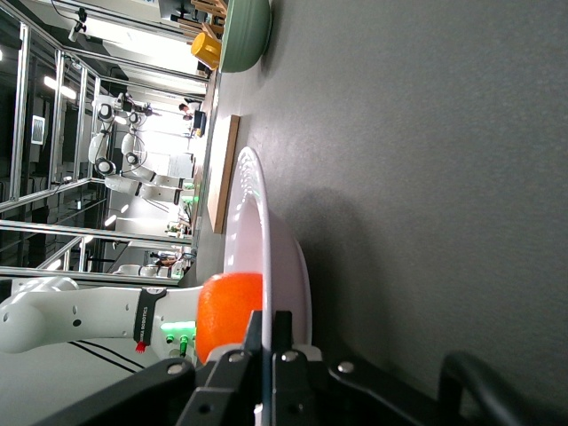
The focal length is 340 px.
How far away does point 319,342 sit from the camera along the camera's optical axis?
0.194 metres

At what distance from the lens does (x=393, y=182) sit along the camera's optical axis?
0.480ft

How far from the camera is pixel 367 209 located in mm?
163

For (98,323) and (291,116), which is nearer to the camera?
(291,116)

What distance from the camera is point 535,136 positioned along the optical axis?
3.47 inches

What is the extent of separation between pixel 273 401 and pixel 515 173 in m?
0.089

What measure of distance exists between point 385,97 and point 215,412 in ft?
0.474

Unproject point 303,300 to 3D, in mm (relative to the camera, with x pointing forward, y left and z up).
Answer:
(178, -9, -45)

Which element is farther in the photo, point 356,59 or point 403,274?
point 356,59

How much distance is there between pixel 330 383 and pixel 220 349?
49 mm

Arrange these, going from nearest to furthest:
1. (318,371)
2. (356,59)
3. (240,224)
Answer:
1. (318,371)
2. (356,59)
3. (240,224)

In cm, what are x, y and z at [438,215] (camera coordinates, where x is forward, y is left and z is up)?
(11.8, -5.2, 0.0)

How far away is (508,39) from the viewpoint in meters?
0.100

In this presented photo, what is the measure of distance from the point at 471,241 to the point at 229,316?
14.1 centimetres

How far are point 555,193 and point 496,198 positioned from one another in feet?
0.053

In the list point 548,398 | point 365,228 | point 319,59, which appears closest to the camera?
point 548,398

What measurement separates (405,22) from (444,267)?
0.367 ft

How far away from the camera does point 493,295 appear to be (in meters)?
0.094

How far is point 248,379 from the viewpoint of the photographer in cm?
11.0

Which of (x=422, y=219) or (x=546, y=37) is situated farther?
(x=422, y=219)

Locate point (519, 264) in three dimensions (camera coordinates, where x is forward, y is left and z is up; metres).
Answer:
(0.088, -0.060, -0.013)

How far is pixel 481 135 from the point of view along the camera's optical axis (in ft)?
0.344

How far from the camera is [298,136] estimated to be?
283 mm
